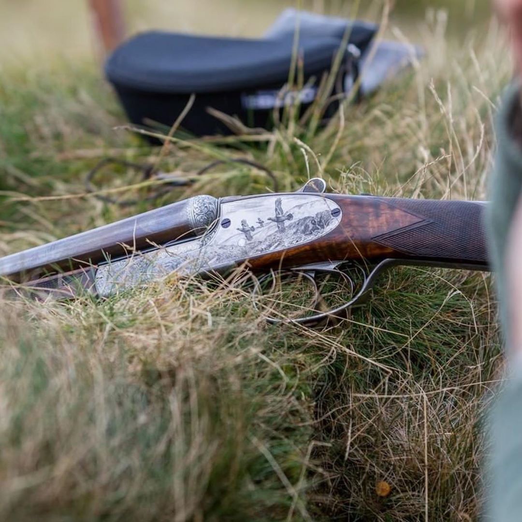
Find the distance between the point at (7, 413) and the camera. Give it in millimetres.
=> 465 millimetres.
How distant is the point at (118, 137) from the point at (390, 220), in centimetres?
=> 44.7 centimetres.
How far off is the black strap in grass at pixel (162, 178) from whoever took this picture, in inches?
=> 31.9 inches.
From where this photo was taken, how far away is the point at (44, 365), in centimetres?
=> 50.0 centimetres.
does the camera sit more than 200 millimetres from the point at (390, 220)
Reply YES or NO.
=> YES.
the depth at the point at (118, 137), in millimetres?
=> 991 millimetres.
